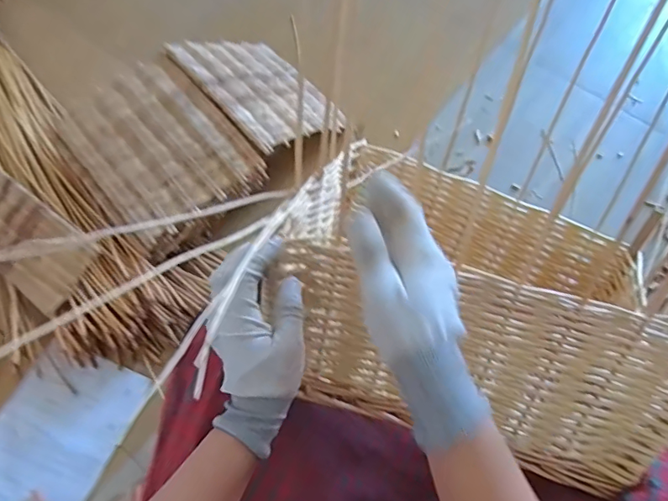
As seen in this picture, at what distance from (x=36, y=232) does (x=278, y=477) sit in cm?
70.0

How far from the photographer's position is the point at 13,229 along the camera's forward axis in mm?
960

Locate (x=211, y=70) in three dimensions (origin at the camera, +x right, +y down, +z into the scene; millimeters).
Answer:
(-241, -358, 1052)

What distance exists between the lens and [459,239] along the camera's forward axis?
74.1 centimetres

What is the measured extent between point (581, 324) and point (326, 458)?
13.95 inches

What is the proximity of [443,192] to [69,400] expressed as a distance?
0.76m

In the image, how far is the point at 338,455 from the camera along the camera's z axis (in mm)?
647

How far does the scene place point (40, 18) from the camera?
1.38 meters

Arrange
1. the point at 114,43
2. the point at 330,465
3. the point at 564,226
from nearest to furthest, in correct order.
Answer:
1. the point at 330,465
2. the point at 564,226
3. the point at 114,43

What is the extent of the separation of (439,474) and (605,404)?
229 mm

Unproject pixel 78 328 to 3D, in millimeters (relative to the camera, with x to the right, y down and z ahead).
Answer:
(-431, 136, 879)

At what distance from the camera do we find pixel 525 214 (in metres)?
0.69

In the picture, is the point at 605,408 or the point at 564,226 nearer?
the point at 605,408

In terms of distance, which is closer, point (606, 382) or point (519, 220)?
point (606, 382)

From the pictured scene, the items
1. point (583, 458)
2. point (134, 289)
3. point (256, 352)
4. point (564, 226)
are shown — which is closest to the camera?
point (256, 352)

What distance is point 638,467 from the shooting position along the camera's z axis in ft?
1.59

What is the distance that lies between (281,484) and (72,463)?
543 millimetres

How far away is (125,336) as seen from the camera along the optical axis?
36.13 inches

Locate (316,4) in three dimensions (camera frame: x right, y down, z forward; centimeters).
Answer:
(-3.9, -65.1, 138.8)

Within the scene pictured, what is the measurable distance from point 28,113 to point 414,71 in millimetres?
985

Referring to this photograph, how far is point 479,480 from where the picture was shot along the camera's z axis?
1.054 feet

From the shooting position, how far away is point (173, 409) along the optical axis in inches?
21.07

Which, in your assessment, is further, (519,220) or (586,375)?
(519,220)
